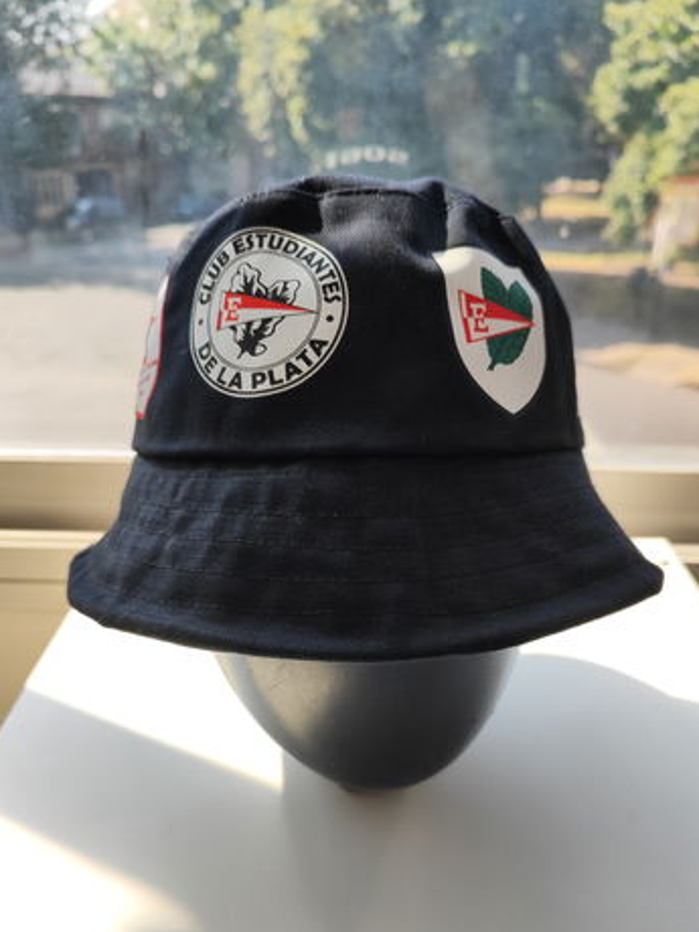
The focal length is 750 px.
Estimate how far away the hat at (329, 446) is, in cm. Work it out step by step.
Edges: (68, 572), (661, 572)
Real size ≈ 25.6 cm
Size in the image = 661 − 68 = 593 px
Distance from the camera = focal length × real size ÷ size in the image = 750 × 25.6 ÷ 593 = 32.4 cm
